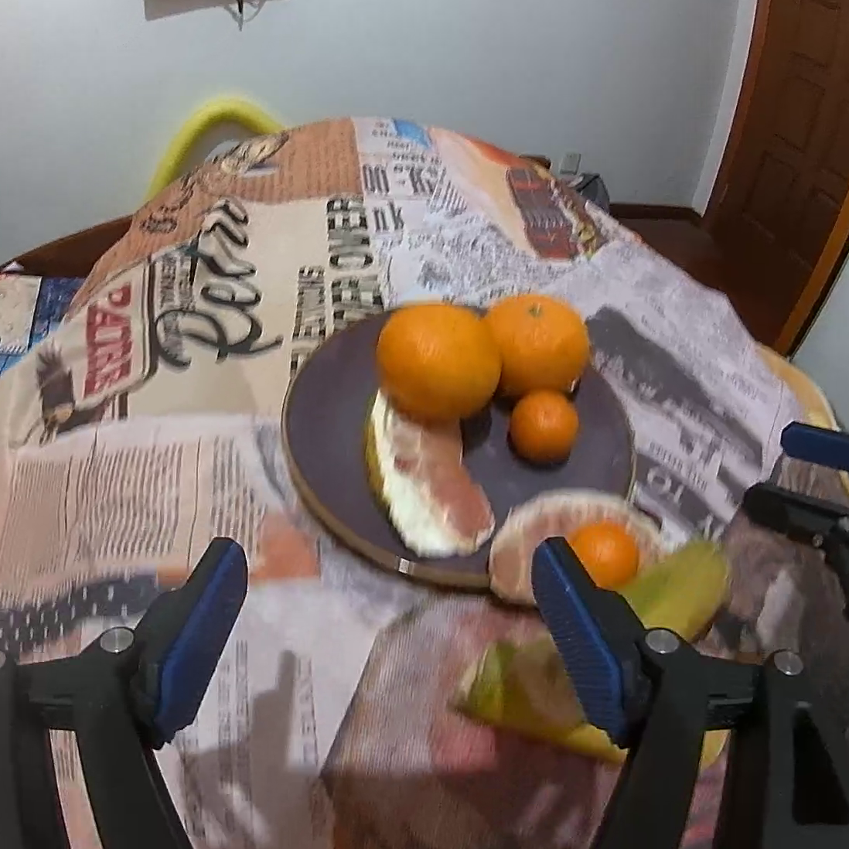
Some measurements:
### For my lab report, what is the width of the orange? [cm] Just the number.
6.2

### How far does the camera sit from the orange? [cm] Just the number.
21.7

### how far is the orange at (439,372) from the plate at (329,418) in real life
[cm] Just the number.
6.7

